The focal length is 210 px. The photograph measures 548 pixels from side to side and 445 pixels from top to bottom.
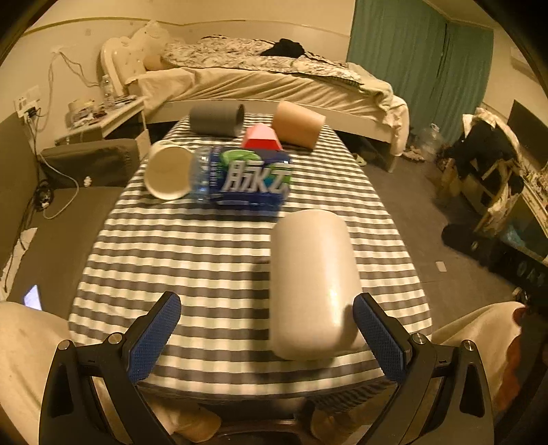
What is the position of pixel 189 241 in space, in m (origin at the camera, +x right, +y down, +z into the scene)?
(-0.081, 0.008, 0.213)

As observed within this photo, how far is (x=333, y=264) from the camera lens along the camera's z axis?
0.13 m

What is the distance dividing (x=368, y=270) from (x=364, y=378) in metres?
0.12

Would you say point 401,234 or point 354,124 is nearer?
point 401,234

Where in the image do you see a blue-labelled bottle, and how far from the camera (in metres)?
(243,180), 0.213 metres

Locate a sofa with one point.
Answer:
(51, 212)

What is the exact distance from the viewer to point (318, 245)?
0.463 feet

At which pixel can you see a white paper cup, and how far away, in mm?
(168,175), 235 mm

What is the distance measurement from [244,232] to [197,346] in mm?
128

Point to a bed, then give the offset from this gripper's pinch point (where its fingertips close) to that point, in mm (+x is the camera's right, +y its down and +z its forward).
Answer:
(260, 82), offset (-31, -923, 869)

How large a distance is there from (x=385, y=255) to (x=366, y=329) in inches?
6.53

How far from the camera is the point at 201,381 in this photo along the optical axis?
12.6 cm

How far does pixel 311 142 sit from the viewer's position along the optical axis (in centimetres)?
35.0

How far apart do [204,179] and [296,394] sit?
0.707 feet

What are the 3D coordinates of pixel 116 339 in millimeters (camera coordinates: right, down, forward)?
(-60, 42, 61)

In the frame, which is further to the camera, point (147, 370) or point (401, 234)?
point (401, 234)

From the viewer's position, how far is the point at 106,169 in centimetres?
55.2

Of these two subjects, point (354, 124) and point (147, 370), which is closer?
point (147, 370)

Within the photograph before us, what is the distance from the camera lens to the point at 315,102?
3.574 ft

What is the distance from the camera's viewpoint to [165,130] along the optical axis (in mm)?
1346

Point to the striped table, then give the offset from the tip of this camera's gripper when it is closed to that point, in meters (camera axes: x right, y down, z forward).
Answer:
(212, 253), offset (-0.053, -0.015, 0.077)

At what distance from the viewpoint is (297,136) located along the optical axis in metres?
0.35

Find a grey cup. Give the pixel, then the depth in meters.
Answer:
(218,120), 0.344 meters
